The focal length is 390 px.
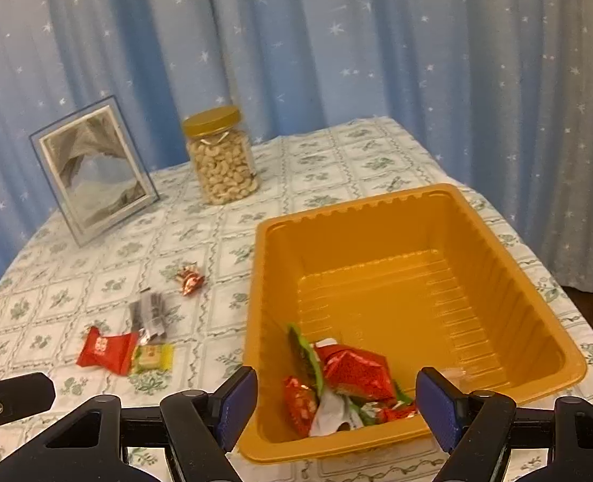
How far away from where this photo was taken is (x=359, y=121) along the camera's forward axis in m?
0.84

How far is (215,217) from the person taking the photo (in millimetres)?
595

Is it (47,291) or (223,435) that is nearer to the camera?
(223,435)

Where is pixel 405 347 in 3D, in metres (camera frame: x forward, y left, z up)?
(0.319, -0.091, -0.089)

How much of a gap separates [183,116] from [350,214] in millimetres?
583

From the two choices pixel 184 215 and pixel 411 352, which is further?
pixel 184 215

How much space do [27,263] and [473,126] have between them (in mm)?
1078

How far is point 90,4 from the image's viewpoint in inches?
27.72

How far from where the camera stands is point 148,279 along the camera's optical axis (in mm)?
502

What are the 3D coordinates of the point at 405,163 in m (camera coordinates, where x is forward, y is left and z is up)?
(0.602, -0.168, 0.124)

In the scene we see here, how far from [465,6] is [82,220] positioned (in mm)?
928

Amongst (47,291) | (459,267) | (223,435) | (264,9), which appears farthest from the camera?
(264,9)

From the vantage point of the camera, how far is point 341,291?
0.40 metres

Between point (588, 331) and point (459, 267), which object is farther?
point (459, 267)

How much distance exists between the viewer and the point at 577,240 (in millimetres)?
1125

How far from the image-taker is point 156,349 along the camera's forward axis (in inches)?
14.59

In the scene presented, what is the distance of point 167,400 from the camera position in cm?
8.8

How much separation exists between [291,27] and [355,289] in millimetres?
677

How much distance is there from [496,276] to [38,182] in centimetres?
108.7

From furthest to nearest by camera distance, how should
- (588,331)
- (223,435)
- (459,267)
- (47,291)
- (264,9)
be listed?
(264,9)
(47,291)
(459,267)
(588,331)
(223,435)

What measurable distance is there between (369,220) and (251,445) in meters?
0.27

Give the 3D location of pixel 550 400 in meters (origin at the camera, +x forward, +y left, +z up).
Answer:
(0.232, -0.183, -0.114)

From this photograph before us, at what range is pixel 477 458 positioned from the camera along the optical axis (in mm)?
60
